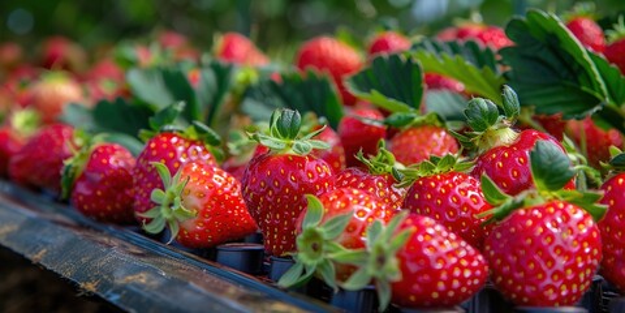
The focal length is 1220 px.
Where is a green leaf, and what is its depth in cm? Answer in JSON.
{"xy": [293, 97], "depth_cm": 54.2}
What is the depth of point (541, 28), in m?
0.456
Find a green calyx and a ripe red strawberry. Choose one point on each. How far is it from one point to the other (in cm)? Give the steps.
Green calyx: pixel (544, 185), depth ≈ 35.8 cm
Ripe red strawberry: pixel (544, 235), depth ≈ 34.6 cm
Offset in the image plane ≈ 1.4 cm
Depth offset = 35.8 - 34.6 = 1.2 cm
Straight-line distance = sqrt(offset in the image plane^2 + depth offset^2) = sqrt(1.4^2 + 1.2^2) = 1.8 cm
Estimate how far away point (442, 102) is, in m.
0.496
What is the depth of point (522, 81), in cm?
46.9
